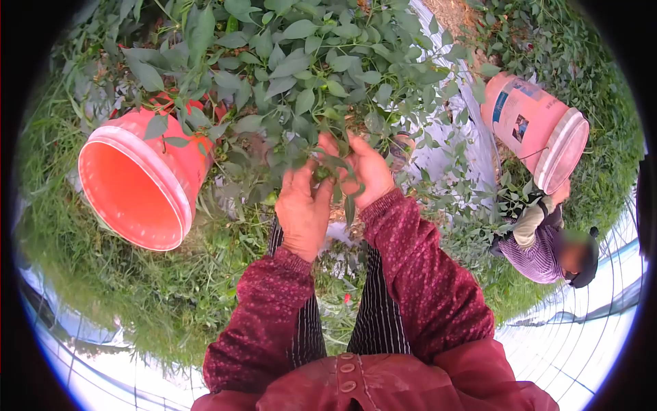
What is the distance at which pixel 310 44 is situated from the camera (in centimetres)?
19.4

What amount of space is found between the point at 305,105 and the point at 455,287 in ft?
0.945

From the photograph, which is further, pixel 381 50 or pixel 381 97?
pixel 381 97

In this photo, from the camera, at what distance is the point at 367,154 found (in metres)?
0.276

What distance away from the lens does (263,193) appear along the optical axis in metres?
0.338

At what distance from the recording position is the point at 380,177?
0.273m

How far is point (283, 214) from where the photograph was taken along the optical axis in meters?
0.276

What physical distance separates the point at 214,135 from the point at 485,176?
97.4cm

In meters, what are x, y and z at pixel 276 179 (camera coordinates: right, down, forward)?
(-0.086, -0.043, 0.324)

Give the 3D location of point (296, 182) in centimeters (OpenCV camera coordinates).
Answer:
(-4.5, -3.1, 26.8)

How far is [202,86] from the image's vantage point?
0.170 metres

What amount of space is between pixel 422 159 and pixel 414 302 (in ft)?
1.826

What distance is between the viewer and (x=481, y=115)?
0.592 m

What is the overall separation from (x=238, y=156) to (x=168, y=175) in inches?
5.48

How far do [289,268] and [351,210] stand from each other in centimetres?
10.9

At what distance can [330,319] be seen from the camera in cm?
150.8

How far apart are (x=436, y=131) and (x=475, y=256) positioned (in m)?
0.729

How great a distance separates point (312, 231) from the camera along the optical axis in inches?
10.46

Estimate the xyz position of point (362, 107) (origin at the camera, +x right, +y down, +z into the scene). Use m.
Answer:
(0.054, -0.174, 0.336)
